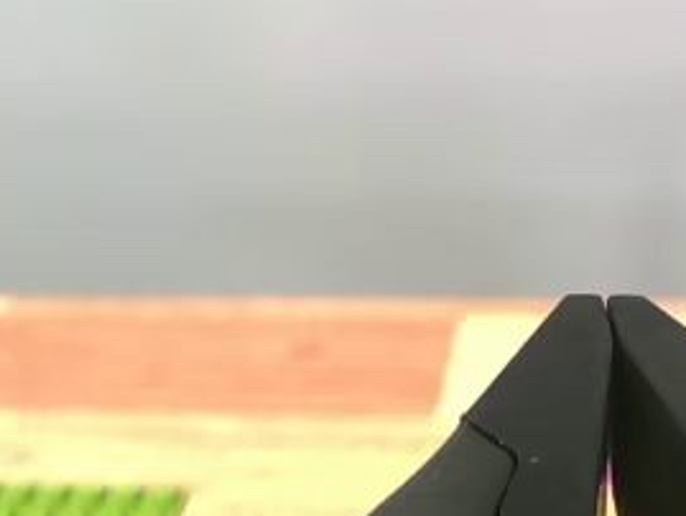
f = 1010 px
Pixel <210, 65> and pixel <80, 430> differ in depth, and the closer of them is pixel <80, 430>.
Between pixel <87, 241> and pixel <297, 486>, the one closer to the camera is pixel <297, 486>.
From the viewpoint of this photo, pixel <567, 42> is 96 centimetres away.
